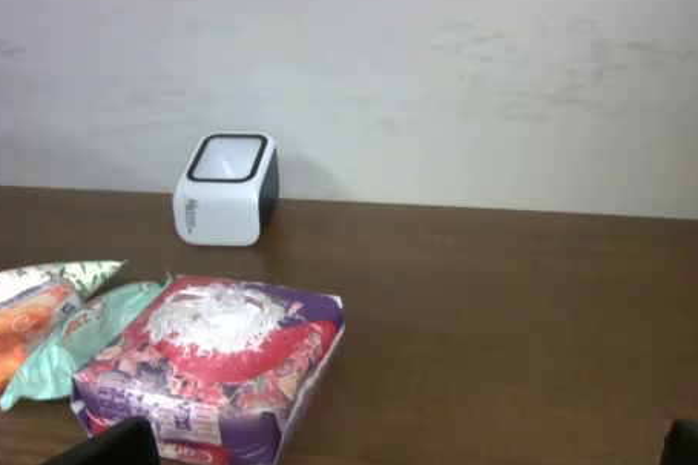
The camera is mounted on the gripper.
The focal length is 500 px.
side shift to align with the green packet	21.2 cm to the left
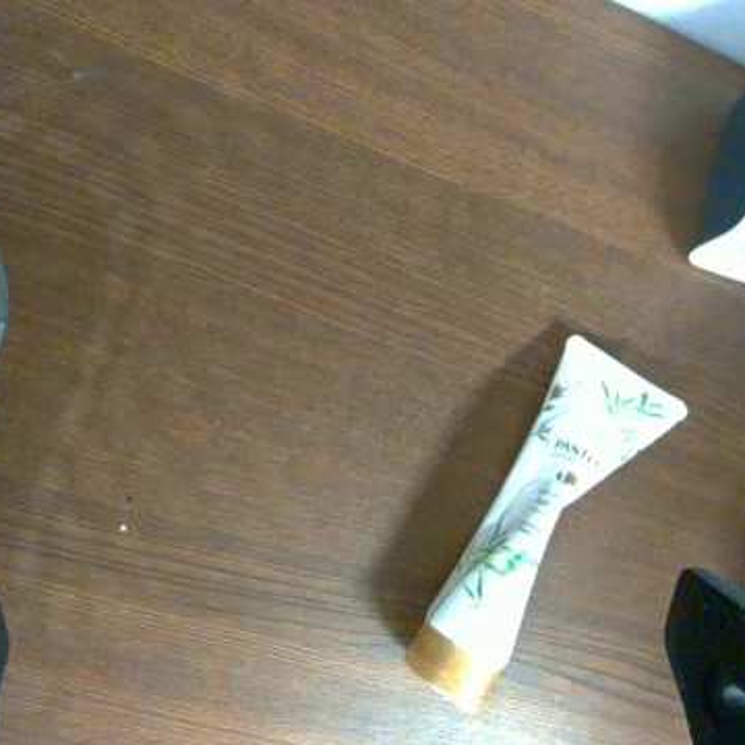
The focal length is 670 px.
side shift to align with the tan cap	5.2 cm to the right
